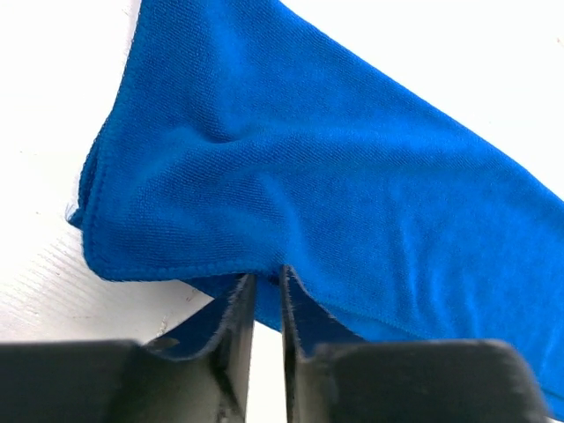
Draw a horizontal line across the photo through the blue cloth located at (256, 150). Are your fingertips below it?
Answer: yes
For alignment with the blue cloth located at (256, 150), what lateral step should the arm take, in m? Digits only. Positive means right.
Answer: -0.006
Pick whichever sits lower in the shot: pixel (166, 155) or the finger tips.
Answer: the finger tips
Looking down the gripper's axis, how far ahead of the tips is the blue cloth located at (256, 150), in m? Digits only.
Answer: 0.044
